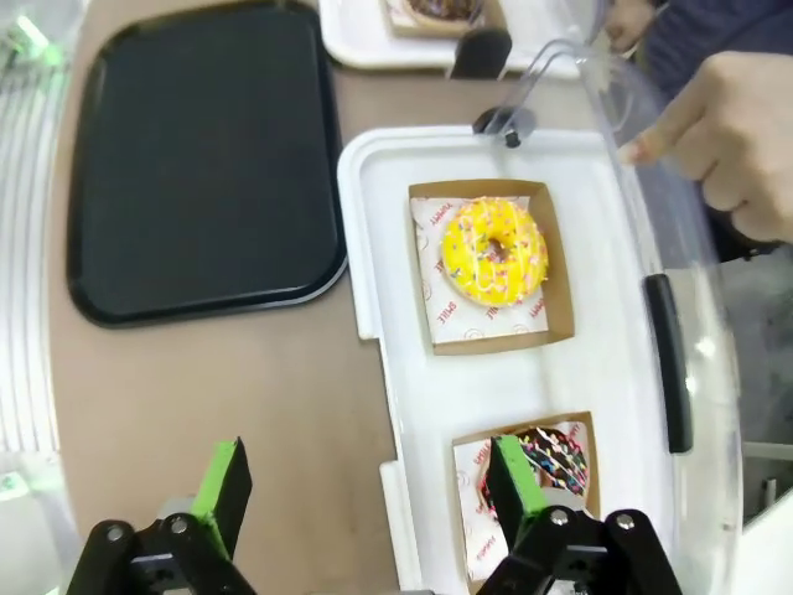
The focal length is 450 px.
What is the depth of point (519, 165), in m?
0.415
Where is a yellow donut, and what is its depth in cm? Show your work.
Pixel: (493, 251)
Edges: (465, 206), (522, 298)
Size in the image = √((522 − 465)² + (298 − 206)²) = 108 px
Real size ≈ 8.9 cm
Depth = focal length × real size ÷ size in the image = 450 × 8.9 ÷ 108 = 37.1 cm
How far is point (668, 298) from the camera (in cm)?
19.7
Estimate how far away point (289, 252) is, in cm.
36.9
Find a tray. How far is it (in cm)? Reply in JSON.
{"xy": [444, 399], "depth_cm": 36.8}
